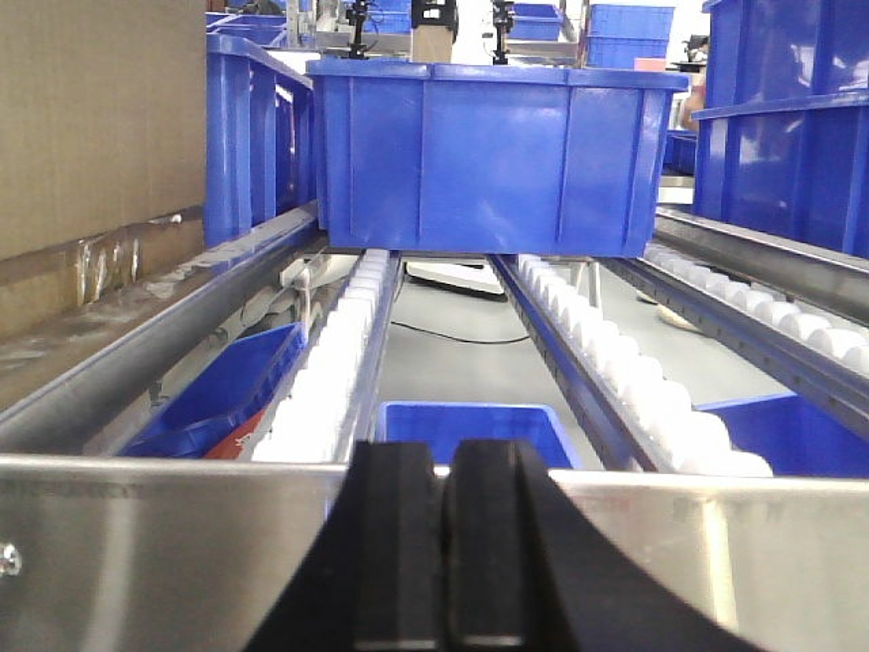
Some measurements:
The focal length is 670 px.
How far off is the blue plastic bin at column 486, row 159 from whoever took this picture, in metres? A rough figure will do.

0.64 m.

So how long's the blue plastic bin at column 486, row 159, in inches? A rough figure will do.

13 in.

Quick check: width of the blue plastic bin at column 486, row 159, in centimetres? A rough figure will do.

17 cm.

